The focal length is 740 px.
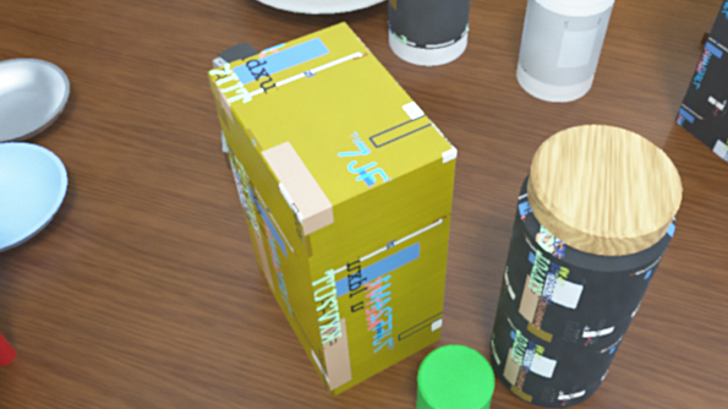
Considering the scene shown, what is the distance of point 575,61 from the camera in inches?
19.41

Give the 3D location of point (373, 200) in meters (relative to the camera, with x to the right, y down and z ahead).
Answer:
(0.004, -0.002, 0.283)

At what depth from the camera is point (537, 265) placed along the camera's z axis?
0.293 meters

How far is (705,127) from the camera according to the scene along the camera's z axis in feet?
1.583

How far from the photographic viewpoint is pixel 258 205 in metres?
0.344

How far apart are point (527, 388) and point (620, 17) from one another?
1.130 feet

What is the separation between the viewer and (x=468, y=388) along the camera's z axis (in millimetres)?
338

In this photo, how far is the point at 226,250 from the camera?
45.1cm

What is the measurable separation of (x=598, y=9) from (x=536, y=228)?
0.773 ft

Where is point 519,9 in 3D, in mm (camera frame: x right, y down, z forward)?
(125, -157, 590)

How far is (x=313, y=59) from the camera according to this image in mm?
324

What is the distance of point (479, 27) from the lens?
22.71 inches

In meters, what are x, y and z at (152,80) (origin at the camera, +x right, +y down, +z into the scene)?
(-0.154, -0.091, 0.550)

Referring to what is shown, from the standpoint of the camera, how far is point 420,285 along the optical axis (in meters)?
0.351
